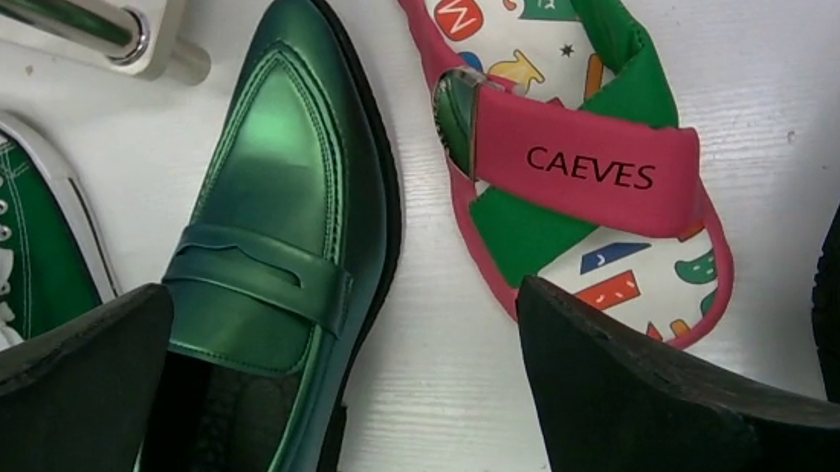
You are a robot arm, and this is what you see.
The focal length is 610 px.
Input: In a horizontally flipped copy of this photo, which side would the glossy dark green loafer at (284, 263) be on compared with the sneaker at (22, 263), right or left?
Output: left
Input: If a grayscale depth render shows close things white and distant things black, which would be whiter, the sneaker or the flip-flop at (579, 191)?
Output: the flip-flop
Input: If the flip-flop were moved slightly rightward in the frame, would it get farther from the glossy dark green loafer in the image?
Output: yes
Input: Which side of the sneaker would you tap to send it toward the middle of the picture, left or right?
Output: left
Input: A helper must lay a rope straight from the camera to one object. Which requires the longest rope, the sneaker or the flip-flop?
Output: the sneaker
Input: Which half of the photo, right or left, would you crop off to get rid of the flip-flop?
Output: right
